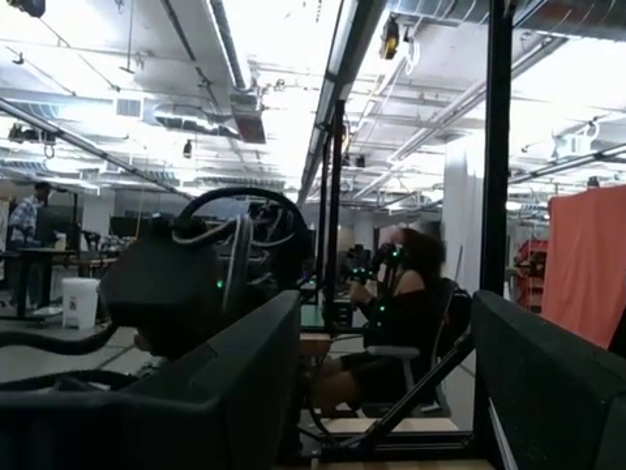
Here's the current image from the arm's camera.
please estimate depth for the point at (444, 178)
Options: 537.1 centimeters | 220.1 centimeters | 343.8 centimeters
537.1 centimeters
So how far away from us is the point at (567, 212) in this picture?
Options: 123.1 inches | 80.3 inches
123.1 inches
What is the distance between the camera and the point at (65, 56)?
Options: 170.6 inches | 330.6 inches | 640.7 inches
170.6 inches
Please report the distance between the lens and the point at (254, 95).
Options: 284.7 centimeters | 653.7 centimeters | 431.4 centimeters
431.4 centimeters
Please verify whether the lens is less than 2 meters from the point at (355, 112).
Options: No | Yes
No
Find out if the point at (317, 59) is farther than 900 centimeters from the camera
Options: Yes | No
No
